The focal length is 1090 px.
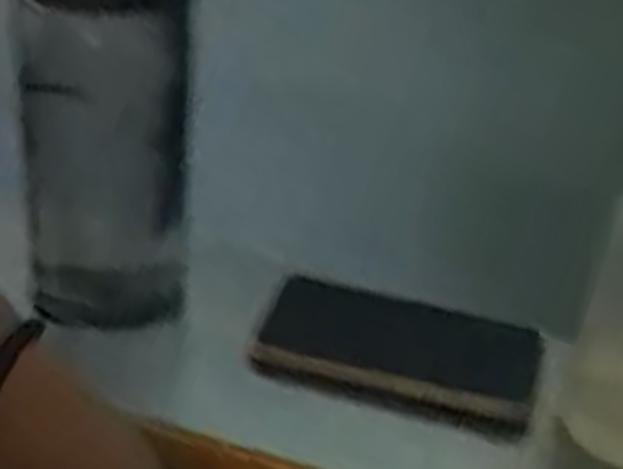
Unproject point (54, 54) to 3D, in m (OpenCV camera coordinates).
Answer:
(-0.126, -0.088, 0.538)

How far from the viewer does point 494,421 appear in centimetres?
57.0

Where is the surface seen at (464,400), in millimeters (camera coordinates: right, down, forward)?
(81, 88, 570)

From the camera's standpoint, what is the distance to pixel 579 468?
568 mm

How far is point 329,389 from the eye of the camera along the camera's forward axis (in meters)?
0.59

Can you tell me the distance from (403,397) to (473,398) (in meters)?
0.04

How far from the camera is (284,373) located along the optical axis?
59.5 centimetres

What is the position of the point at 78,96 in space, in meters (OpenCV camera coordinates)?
(-0.115, -0.068, 0.547)

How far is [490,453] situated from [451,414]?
3.1cm

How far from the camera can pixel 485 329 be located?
2.034 feet

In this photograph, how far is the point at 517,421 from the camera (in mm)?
563

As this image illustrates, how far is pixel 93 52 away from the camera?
52.3cm

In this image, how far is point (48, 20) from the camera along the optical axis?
526 mm

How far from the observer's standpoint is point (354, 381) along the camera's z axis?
0.58 metres

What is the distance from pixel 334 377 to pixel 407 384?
0.04 metres
